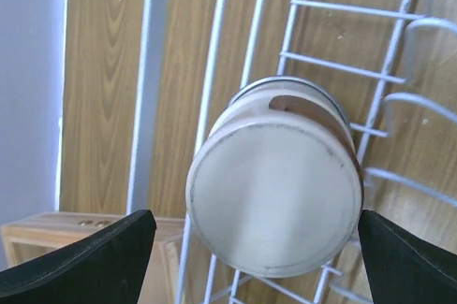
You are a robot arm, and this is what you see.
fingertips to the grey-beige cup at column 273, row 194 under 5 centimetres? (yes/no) yes
